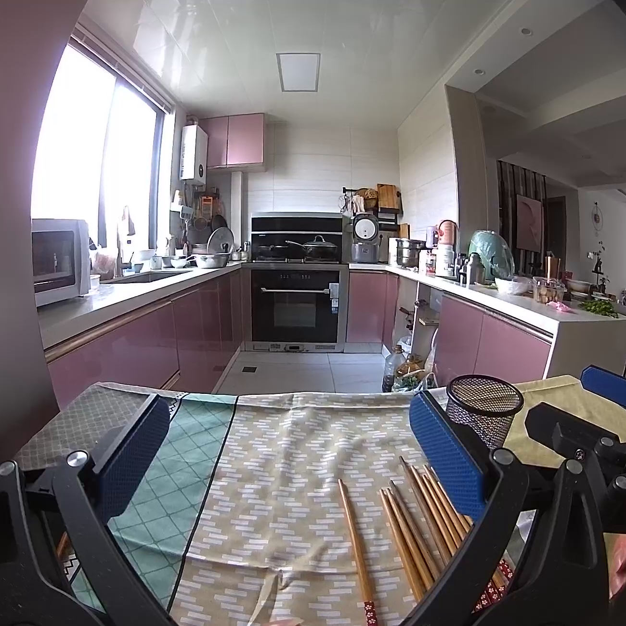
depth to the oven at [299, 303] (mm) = 2572
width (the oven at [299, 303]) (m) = 0.83
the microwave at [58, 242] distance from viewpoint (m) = 0.66
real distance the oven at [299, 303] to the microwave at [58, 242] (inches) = 81
